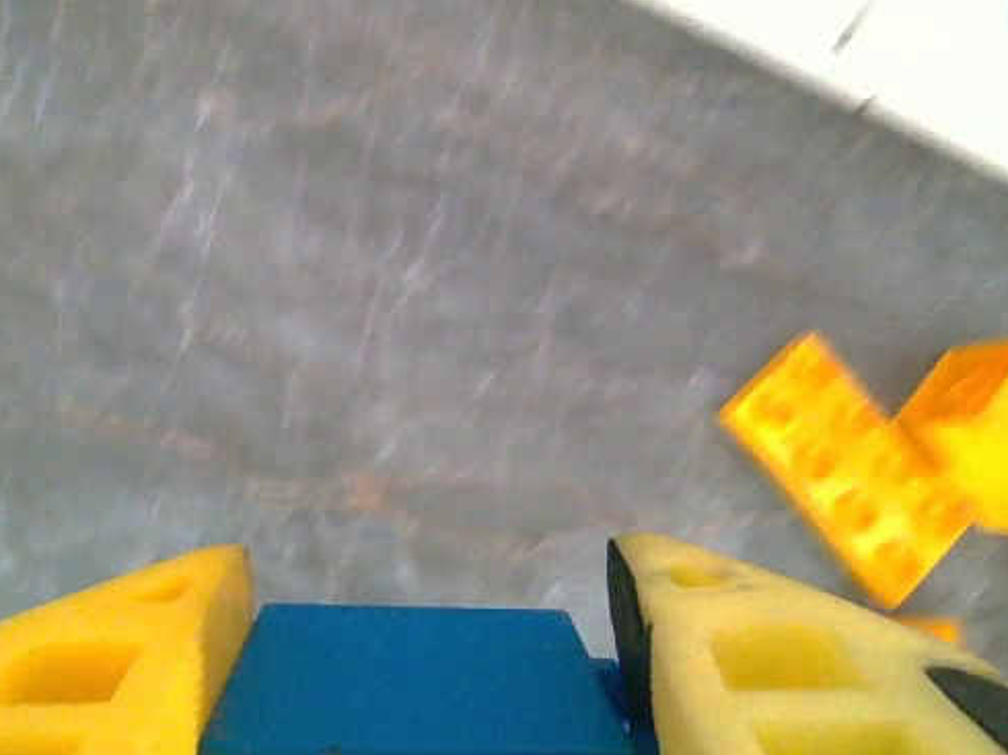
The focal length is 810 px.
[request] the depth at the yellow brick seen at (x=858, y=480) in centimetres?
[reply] That's 20.7 centimeters.
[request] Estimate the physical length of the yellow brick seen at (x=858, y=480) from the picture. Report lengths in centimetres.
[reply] It's about 6.5 centimeters long.
